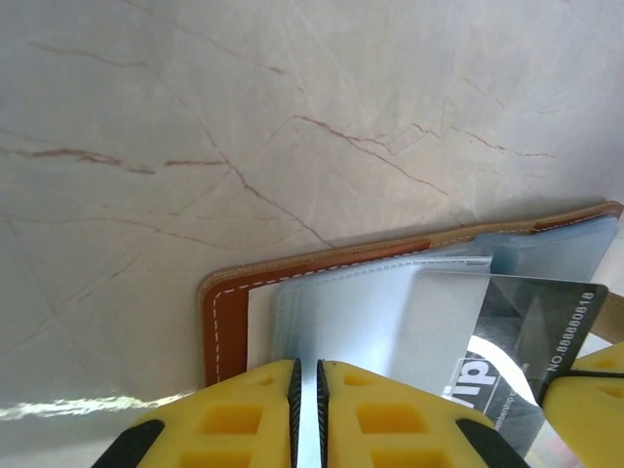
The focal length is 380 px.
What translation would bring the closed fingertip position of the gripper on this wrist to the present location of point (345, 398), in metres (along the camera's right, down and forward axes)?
(0.006, -0.005, -0.023)

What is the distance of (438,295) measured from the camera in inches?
4.04

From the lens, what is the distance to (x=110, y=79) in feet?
0.173

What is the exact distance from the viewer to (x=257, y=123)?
66mm

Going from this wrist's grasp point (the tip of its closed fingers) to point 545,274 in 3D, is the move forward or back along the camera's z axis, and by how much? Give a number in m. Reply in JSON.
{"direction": "forward", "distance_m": 0.033}

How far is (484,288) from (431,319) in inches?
0.64

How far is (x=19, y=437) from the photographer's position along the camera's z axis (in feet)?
0.233

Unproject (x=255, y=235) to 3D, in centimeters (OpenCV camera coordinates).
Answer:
(-1.0, 0.0, 7.6)

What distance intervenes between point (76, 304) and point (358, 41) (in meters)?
0.067

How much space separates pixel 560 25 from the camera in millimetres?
90

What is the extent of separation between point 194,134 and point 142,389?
2.14 inches

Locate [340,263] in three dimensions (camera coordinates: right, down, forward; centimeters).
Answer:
(0.8, 0.7, 8.8)

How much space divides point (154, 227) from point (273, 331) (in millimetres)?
37

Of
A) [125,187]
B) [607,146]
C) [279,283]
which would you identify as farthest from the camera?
[607,146]

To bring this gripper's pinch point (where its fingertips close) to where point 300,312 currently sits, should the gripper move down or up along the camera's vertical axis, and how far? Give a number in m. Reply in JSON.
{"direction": "up", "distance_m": 0.017}

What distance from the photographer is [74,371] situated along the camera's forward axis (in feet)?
0.231

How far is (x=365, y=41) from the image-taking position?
0.068 metres

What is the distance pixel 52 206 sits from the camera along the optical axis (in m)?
0.056

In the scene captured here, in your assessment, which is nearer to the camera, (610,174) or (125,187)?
(125,187)

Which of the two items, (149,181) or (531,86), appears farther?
(531,86)

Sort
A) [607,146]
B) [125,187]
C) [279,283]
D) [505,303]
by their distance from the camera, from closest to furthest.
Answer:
[125,187], [279,283], [505,303], [607,146]

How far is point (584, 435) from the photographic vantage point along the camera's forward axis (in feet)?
0.347

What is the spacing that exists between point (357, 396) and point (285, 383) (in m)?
0.015

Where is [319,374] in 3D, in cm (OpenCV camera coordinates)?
(0.3, 3.1, 8.4)

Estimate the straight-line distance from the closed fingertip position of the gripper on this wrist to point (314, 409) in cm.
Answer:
1.9

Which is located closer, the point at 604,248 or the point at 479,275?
the point at 479,275

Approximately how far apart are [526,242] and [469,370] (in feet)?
0.140
